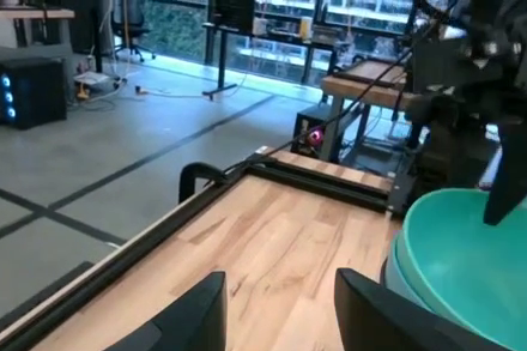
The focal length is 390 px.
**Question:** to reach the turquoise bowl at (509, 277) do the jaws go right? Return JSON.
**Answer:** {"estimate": true}

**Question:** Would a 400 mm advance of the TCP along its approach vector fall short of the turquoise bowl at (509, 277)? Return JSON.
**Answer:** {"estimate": false}

